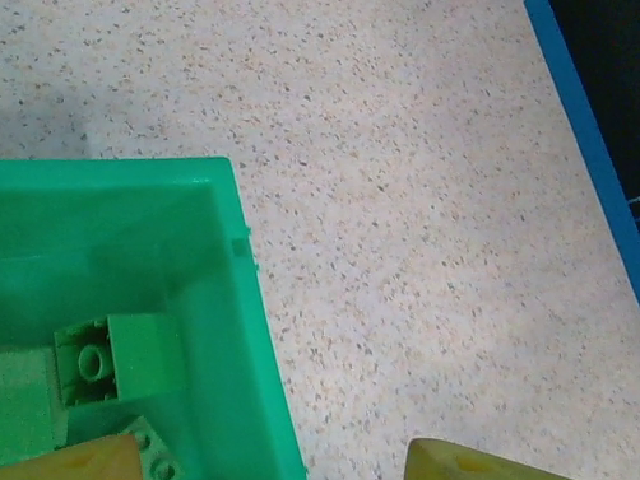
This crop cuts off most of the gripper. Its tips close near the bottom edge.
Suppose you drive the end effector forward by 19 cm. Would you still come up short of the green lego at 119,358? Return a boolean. False
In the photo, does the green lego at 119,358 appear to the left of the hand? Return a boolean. True
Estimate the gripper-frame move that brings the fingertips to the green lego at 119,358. 5.7 cm left, then 3.6 cm down, then 8.2 cm forward
